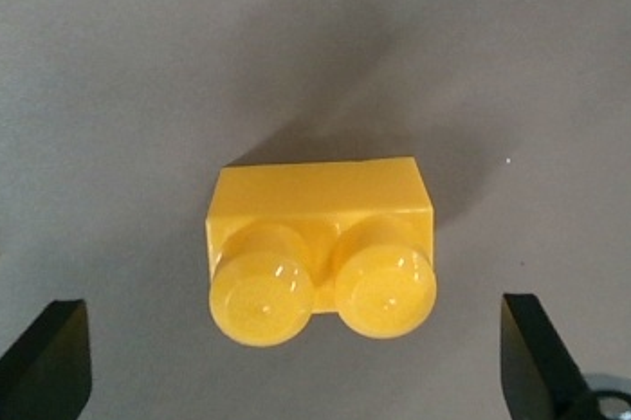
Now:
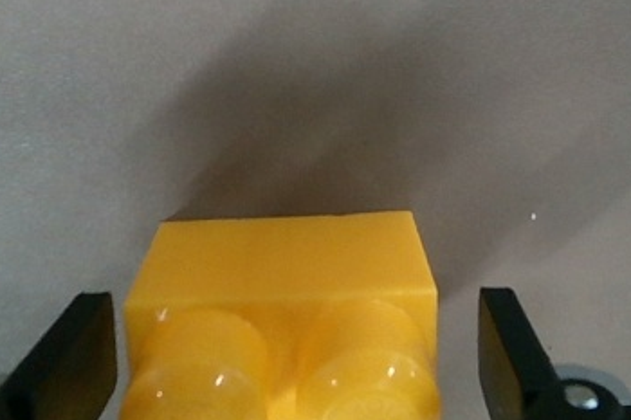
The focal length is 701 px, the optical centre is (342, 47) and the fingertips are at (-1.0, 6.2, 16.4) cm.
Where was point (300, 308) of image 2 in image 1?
[333, 222]
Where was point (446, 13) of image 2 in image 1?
out of view
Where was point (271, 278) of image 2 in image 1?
[310, 203]
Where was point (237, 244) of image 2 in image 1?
[282, 181]
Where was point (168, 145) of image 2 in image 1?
[227, 107]
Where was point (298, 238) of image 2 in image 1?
[329, 176]
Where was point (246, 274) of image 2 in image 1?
[292, 200]
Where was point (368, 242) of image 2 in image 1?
[381, 178]
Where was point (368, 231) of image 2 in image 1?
[381, 171]
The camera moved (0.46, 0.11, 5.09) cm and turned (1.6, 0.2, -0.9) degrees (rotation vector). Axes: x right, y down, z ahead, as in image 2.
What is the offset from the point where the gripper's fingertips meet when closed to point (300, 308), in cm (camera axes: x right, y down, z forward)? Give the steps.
Same point in image 1: (333, 222)
Lens distortion: small
Corrected for the turn = (333, 222) rotated by (-1.6, -0.2, 0.9) degrees = (328, 243)
Parallax in y = 243 − 308 = -65 px
Pixels from centre = 243 − 47 = 196 px
Depth = (focal length × move down − pixels from centre × move ahead) ÷ parallax = (701 × 0.11 − 196 × 5.09) ÷ (-65) = (77.11 − 997.64) ÷ (-65) = -920.53 ÷ (-65) = 14.2 cm
Right of the camera = (x − centre x) × depth ÷ focal length = (300 − 342) × 14.2 ÷ 701 = -0.9 cm
Down from the camera = (y − centre y) × depth ÷ focal length = (308 − 47) × 14.2 ÷ 701 = 5.3 cm
From the fingertips = (right, down, depth) − fingertips = (-0.9, 5.3, 14.2) − (-1.0, 6.2, 16.4) = (0.1, -0.9, -2.2) cm
Between the fingers? maybe
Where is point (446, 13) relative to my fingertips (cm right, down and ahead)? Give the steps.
Same point in image 1: out of view, so can't triangulate
Depth ≈ 16.5 cm
Right of the camera = (x − centre x) × depth ÷ focal length = (446 − 342) × 16.5 ÷ 701 = 2.4 cm
Down from the camera = (y − centre y) × depth ÷ focal length = (13 − 47) × 16.5 ÷ 701 = -0.8 cm
From the fingertips = (right, down, depth) − fingertips = (2.4, -0.8, 16.5) − (-1.0, 6.2, 16.4) = (3.4, -7.0, 0.1) cm
Between the fingers? no
